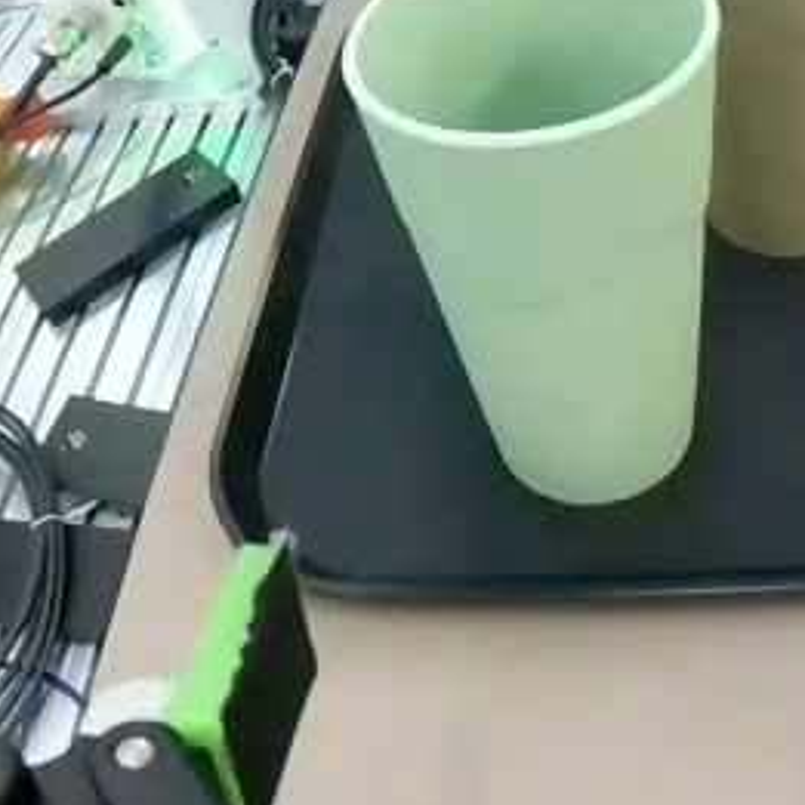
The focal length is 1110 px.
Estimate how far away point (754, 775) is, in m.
0.278
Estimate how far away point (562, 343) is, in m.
0.278
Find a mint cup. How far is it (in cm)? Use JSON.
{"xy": [528, 75], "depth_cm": 30.0}
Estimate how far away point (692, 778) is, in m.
0.280
